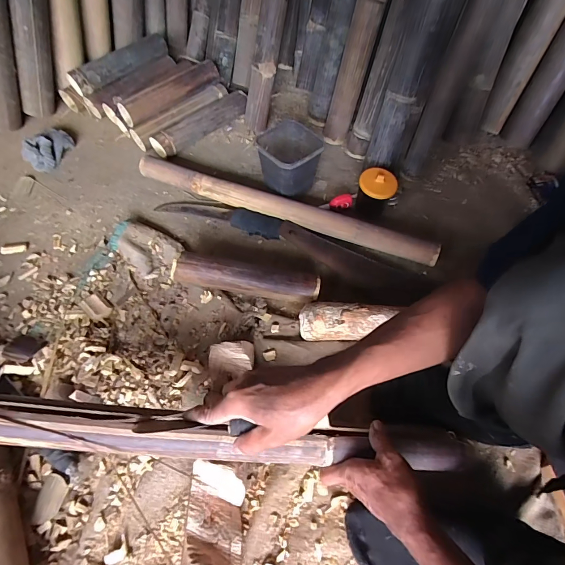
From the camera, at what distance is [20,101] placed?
0.842 m

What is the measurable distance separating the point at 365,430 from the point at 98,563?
38.2cm

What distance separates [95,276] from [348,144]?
632mm

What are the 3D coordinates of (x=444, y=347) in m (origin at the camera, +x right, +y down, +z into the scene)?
(0.179, 0.071, 0.383)

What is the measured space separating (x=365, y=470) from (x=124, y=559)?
32.8 centimetres

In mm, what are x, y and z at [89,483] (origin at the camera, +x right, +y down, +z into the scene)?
(-270, 282, 517)

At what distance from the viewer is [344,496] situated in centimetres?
51.0

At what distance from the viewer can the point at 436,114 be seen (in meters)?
0.748

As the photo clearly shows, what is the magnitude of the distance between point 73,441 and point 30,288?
0.368 metres

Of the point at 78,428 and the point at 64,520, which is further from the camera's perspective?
the point at 64,520

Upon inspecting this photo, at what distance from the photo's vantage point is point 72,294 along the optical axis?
0.663m

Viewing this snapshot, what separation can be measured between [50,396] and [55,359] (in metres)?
0.067

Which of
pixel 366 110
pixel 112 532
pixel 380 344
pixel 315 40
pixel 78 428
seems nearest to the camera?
pixel 380 344

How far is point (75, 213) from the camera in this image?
0.764 metres

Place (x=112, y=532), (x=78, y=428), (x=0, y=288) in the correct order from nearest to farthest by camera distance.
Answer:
(x=78, y=428) → (x=112, y=532) → (x=0, y=288)

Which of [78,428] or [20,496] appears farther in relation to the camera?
[20,496]

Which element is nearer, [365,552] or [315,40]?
[365,552]

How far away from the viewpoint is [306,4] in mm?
889

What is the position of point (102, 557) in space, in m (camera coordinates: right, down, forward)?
(-0.228, 0.351, 0.473)

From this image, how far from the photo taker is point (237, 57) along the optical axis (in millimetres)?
931

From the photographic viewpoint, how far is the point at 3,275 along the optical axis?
69.0cm

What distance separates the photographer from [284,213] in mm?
727

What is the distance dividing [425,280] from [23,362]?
2.368 ft
